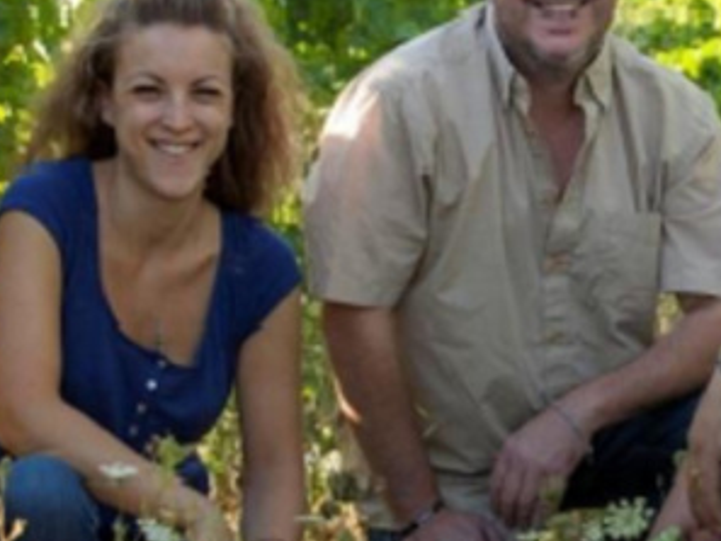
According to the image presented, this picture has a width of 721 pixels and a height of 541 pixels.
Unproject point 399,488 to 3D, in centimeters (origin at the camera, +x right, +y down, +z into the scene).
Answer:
(6, 35, 468)

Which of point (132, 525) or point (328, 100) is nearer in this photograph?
point (132, 525)

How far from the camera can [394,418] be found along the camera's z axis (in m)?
4.66

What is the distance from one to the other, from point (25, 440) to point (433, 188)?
0.98 meters

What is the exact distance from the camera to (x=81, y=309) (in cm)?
417

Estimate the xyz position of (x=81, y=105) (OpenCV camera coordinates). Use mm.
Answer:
(-413, -244, 4355)

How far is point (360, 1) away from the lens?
28.3 ft

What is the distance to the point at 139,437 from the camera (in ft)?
13.9

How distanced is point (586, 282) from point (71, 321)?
3.34 ft

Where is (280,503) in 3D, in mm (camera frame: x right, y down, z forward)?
(-114, 332, 4202)

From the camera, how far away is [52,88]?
4391 mm

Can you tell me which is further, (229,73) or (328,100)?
(328,100)

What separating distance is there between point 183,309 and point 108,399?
0.58 feet

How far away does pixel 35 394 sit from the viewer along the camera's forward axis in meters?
4.03

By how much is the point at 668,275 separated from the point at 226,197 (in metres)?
0.84

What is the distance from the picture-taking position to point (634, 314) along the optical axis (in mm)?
4874

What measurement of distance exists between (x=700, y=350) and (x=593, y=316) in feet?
0.63

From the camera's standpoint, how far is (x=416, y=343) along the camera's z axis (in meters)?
4.79

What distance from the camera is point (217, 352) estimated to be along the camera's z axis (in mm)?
4253

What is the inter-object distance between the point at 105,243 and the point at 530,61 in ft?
2.93
